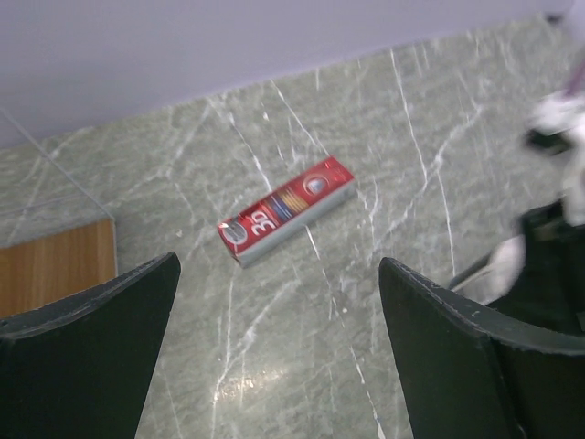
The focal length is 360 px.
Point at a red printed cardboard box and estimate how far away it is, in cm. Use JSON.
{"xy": [250, 233], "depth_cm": 47.0}
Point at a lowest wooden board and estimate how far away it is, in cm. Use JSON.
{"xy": [43, 270], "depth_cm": 49.1}
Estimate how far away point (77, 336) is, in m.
0.08
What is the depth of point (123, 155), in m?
0.60
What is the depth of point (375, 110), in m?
0.61
